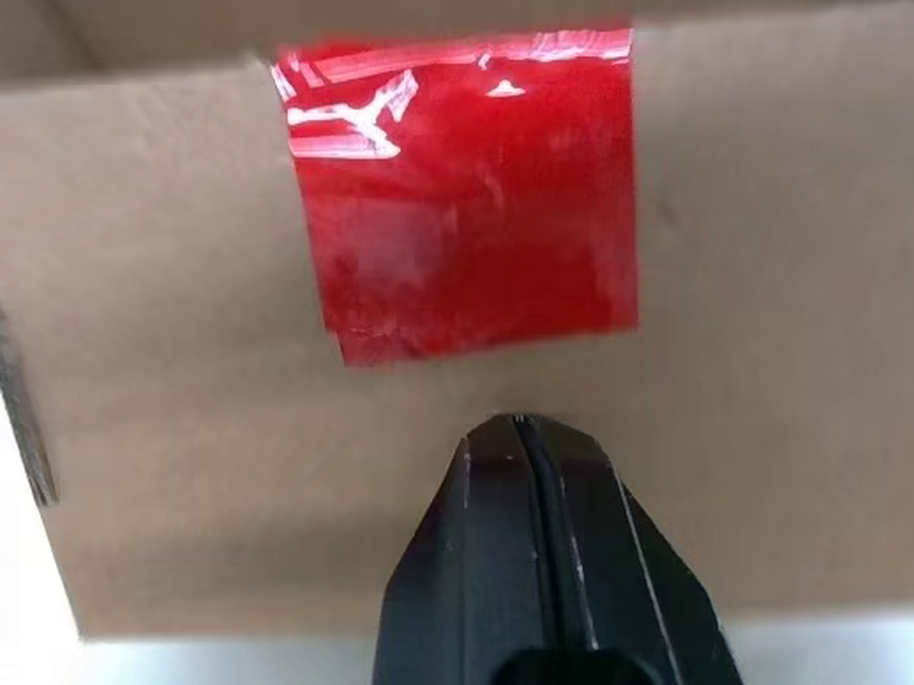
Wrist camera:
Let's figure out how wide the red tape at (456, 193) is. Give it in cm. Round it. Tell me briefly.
The red tape at (456, 193) is approximately 4 cm in width.
